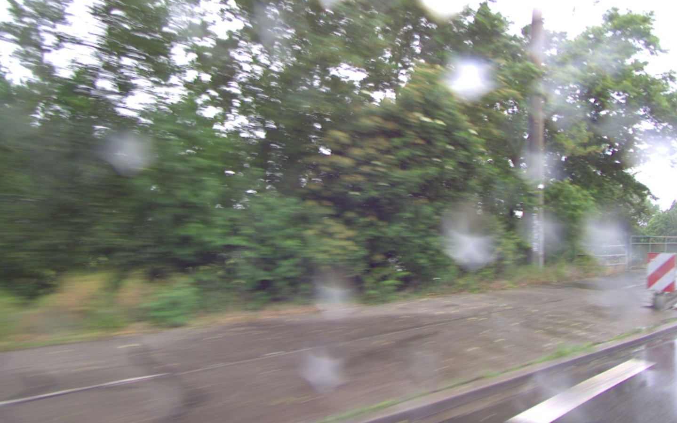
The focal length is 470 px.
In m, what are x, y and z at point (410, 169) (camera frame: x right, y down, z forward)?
(1.35, -0.75, 8.87)

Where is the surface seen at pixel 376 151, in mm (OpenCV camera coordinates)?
(711, -1086, 8950)

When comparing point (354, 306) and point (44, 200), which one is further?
point (354, 306)

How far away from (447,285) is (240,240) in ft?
16.6

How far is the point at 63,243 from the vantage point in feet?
22.6

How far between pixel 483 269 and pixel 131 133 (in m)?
9.12

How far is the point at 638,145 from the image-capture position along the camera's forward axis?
2152 cm

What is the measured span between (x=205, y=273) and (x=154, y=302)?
3.26 ft

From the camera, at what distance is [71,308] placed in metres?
6.31

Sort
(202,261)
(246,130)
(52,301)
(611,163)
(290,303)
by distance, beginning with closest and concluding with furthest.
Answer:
(52,301), (202,261), (290,303), (246,130), (611,163)

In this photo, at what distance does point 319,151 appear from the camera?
920cm

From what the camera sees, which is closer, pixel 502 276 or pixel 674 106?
pixel 502 276

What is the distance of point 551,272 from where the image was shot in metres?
13.6

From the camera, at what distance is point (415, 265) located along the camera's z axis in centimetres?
987

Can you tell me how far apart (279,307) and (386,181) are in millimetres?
3101

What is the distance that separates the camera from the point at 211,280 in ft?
24.3

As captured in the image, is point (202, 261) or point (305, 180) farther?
point (305, 180)

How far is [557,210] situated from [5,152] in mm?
14269

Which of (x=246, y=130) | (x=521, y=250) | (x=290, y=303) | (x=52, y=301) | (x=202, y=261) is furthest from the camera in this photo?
(x=521, y=250)

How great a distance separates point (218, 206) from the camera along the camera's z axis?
27.7ft

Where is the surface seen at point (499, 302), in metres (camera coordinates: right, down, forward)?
(3.25, 1.77, 9.44)

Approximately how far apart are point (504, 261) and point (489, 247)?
2.33 feet

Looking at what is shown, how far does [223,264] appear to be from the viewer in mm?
8046
